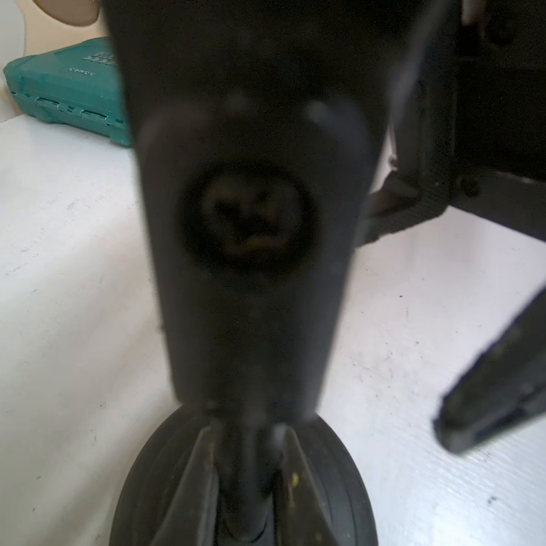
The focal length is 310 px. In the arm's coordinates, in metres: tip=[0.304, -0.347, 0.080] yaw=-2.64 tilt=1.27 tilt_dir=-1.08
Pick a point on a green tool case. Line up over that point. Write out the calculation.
Green tool case: at (64, 84)
Going straight down, the gripper lands at: (243, 499)
Offset right in the picture ≈ -0.211 m
Offset up in the picture ≈ 0.360 m
Picture right, in the arm's axes = (cos(yaw), sin(yaw)) = (cos(-2.64), sin(-2.64)) = (-0.877, -0.481)
Picture up, in the arm's axes = (-sin(yaw), cos(yaw)) = (0.481, -0.877)
Move = offset right · picture right + offset up · picture up = -0.211 · (-0.877, -0.481) + 0.360 · (0.481, -0.877) = (0.358, -0.214) m
Goal = tip + move = (0.304, -0.347) + (0.358, -0.214) = (0.662, -0.561) m
Length of the move = √(0.358² + (-0.214)²) = 0.417 m
Lined up before the move (within 0.02 m)? 0.417 ≥ 0.02, so no
